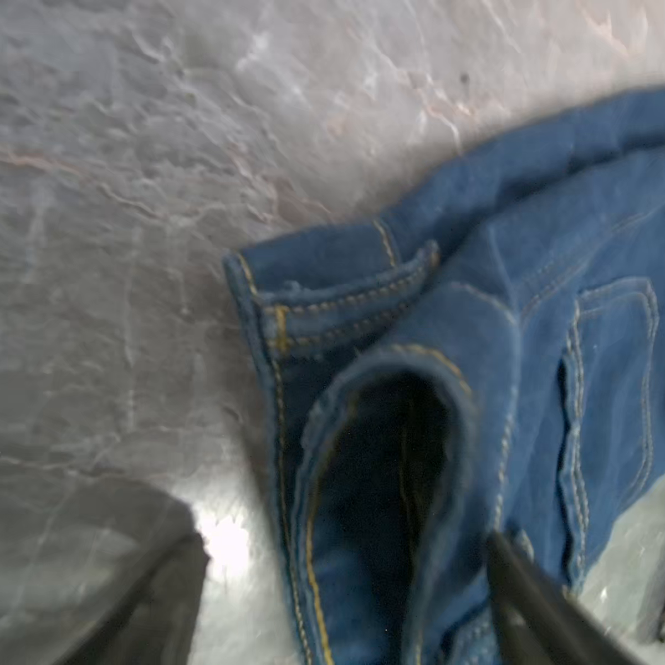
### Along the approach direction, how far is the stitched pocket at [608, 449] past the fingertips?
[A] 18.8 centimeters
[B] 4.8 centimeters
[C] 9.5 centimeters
C

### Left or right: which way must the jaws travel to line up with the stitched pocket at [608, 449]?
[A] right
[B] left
A

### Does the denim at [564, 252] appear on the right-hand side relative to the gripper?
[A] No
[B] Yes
B

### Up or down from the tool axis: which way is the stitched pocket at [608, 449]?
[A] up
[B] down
B

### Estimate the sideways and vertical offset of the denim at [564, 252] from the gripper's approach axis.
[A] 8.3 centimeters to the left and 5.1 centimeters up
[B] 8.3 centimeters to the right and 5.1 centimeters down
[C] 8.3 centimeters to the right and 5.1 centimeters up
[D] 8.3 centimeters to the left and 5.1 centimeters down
C

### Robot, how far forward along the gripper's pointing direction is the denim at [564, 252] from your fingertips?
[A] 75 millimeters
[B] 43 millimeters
A

